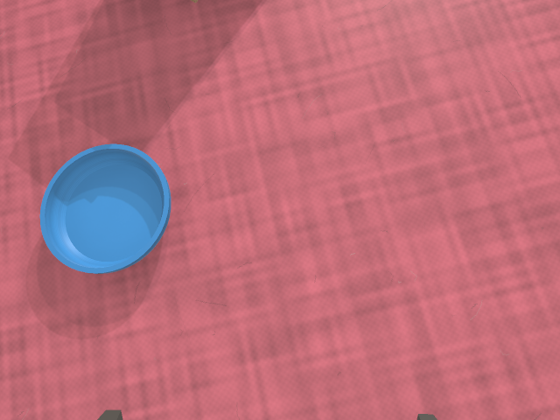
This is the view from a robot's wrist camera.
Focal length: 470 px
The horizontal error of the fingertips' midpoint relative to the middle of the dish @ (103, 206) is 0.10 m.
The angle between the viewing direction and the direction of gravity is 17 degrees.
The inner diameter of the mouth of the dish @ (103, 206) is 0.05 m.
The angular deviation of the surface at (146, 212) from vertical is 90 degrees.
